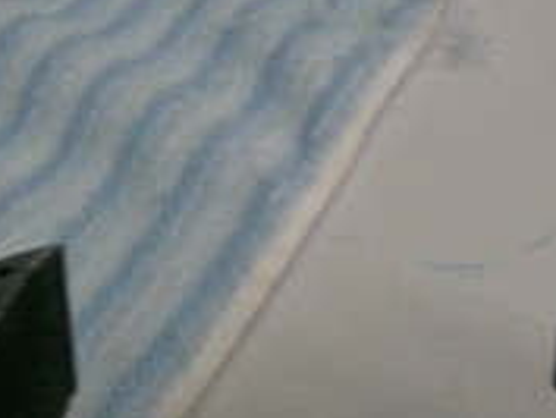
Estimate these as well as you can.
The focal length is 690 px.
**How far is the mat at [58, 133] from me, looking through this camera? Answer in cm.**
18.3

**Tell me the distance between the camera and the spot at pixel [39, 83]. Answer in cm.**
19.7

